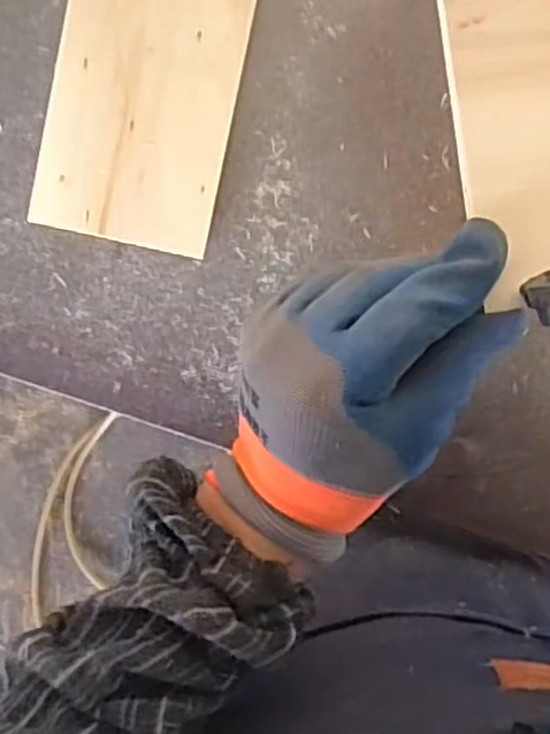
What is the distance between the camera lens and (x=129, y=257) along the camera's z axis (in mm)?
499

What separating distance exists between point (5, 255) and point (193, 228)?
128 millimetres

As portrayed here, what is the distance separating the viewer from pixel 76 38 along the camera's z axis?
47.2 centimetres

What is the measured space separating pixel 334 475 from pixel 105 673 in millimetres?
123

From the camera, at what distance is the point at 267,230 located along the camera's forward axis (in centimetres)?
49.7

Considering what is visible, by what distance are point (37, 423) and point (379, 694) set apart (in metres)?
1.06

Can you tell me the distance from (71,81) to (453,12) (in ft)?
0.88

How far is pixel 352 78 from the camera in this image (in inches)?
19.14

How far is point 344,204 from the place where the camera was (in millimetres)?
496

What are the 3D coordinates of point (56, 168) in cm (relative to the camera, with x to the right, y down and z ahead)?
(-13.9, -12.7, 48.1)

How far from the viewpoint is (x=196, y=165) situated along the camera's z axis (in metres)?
0.48

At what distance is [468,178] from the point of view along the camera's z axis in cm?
30.8

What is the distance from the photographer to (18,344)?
0.51 m

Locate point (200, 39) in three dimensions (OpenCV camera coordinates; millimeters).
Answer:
(-47, -208, 474)

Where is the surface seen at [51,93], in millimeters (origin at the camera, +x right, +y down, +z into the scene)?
(-142, -174, 477)

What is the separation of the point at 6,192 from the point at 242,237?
0.16 meters

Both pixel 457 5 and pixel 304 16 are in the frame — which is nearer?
pixel 457 5

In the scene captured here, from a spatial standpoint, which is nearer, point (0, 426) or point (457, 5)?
point (457, 5)

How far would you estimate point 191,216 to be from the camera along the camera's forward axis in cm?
48.6

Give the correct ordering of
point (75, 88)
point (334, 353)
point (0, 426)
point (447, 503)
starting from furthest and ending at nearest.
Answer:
point (0, 426)
point (447, 503)
point (75, 88)
point (334, 353)

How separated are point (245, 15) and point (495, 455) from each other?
1.093ft

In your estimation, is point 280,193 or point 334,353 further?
point 280,193

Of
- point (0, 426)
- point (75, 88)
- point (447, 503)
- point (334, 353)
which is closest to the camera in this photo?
point (334, 353)
